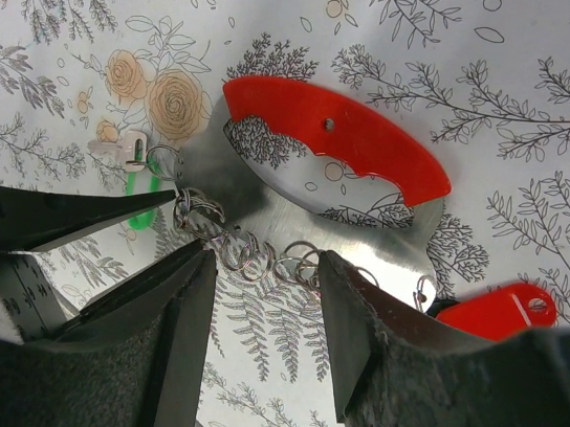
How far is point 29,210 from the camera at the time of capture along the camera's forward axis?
0.145m

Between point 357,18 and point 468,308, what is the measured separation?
134mm

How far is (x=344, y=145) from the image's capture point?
0.609 feet

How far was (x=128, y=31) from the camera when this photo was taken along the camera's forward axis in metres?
0.228

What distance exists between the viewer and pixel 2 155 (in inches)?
11.94

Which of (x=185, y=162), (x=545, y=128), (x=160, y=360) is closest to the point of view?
(x=160, y=360)

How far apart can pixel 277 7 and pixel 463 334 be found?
0.548 ft

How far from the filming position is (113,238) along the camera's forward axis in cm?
27.0

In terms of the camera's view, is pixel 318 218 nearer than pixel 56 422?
No

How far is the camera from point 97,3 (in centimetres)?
23.2

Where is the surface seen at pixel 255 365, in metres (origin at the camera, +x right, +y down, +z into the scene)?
(-0.018, 0.090, 0.243)

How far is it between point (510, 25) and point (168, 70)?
16.4 centimetres

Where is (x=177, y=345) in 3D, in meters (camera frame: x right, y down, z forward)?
(-0.023, 0.029, 0.088)

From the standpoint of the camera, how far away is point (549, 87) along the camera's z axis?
0.153 meters

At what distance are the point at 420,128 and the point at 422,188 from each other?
0.026m

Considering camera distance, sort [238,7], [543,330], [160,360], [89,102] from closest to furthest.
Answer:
[543,330], [160,360], [238,7], [89,102]

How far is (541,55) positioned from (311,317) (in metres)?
0.154

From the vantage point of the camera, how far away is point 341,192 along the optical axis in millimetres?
196

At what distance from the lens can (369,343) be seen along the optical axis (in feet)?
0.250

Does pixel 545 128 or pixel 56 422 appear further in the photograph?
pixel 545 128

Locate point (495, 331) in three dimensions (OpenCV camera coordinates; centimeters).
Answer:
(8.9, 5.0, 17.8)

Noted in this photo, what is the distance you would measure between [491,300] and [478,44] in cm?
10.5

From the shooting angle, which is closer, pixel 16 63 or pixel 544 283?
pixel 544 283
